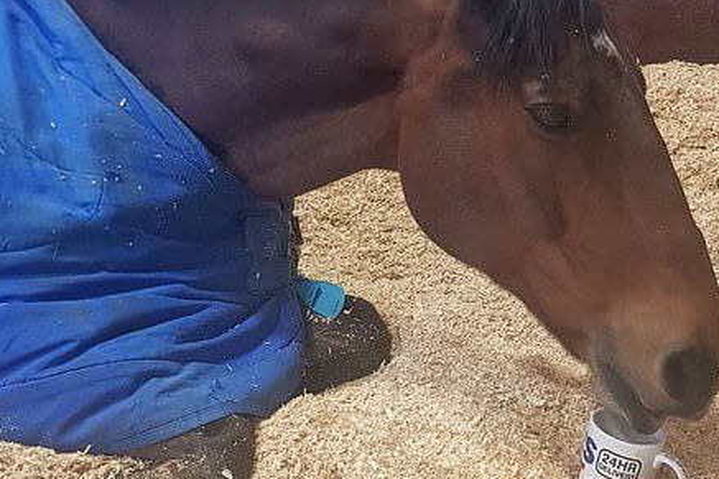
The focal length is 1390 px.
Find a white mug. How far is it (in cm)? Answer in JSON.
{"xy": [624, 456], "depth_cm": 150.3}
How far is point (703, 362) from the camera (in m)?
1.436
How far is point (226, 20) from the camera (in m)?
1.537
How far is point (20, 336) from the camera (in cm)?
150.5
